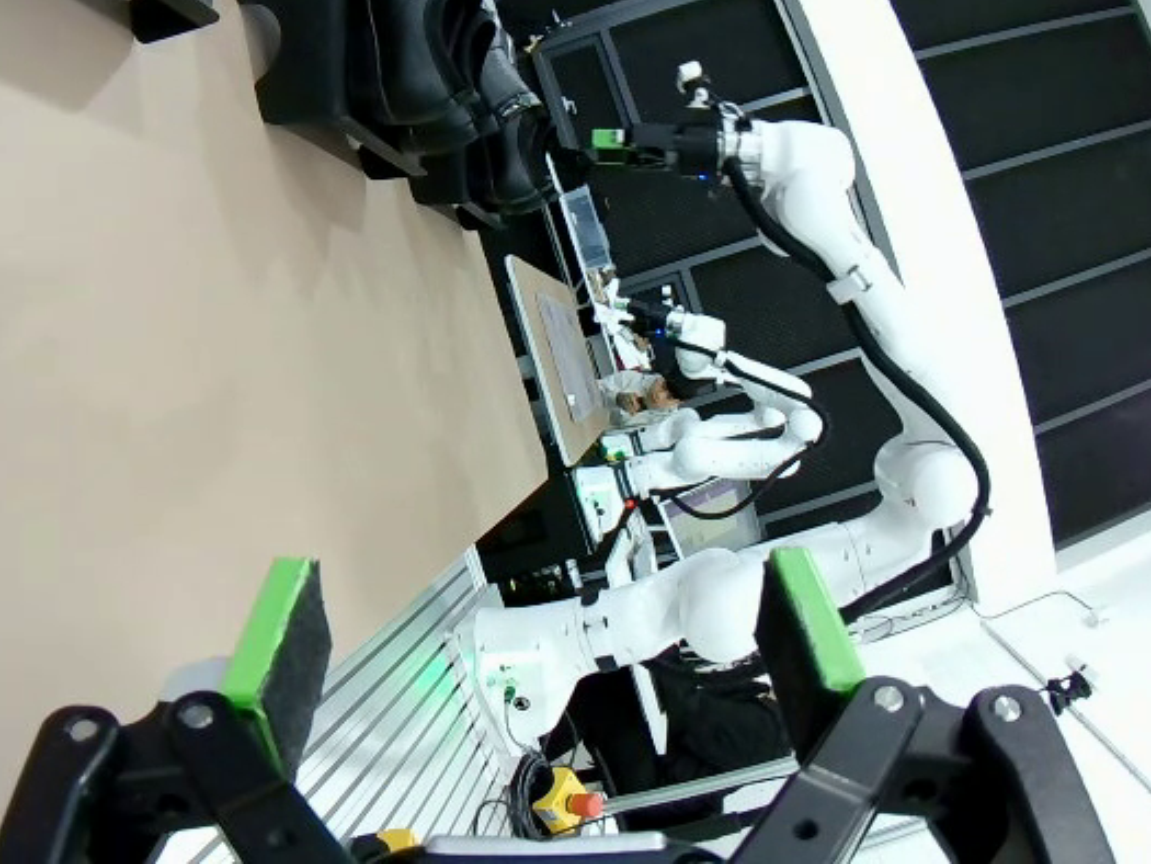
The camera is 25.8 cm above the tabletop.
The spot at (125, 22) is 0.0 cm above the tabletop.
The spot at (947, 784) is 28.3 cm above the tabletop.
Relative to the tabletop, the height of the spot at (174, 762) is 16.8 cm.
